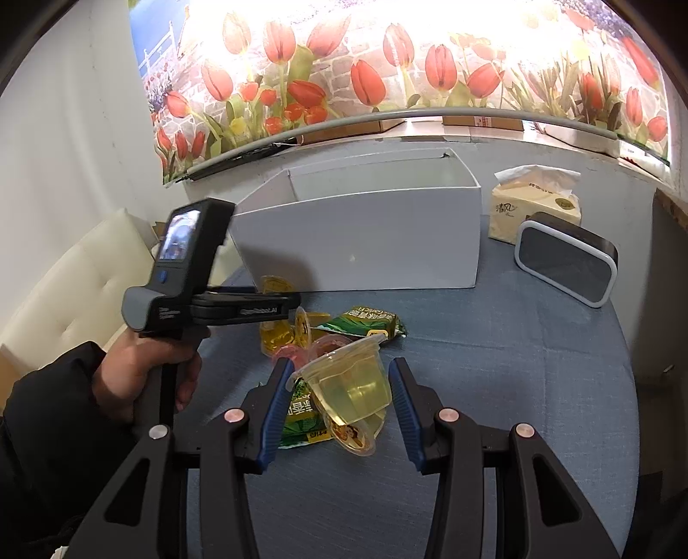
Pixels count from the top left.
What distance separates the pale yellow jelly cup at pixel x=348, y=387 from the camera (centimetres)?
approx. 10.9 centimetres
Work out how far the tissue pack at pixel x=533, y=207 is from the camera's viewpoint. In centimetres, please.
approx. 25.7 centimetres
Camera-wise, the blue table at pixel x=495, y=366 or point x=229, y=250, which is closer?
the blue table at pixel x=495, y=366
I want to know how far point x=348, y=204 is from the camera. In centimetres, please.
approx. 24.1 centimetres
For this image, determine the depth of point x=457, y=303. In centimetres, please.
approx. 26.3 centimetres
For this image, is point x=318, y=139 less than 41 centimetres away from the camera? Yes or no?
no
How far back from the lens is point x=279, y=106 (centimetres)?
approx. 45.6 centimetres
What's the distance from my viewpoint to point x=485, y=327 (centimetres)?
approx. 23.0 centimetres
